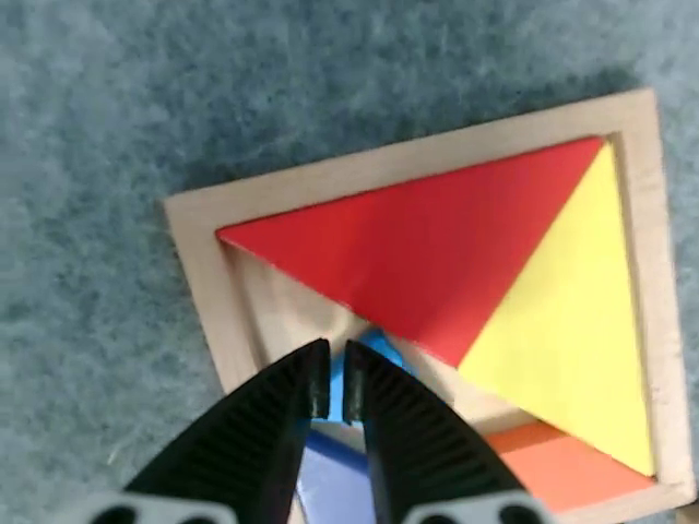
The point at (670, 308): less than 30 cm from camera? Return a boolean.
true
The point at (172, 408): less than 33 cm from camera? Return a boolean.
true
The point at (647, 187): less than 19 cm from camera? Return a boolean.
true
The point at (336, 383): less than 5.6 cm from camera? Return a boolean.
false
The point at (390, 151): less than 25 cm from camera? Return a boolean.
true
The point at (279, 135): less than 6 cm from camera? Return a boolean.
false
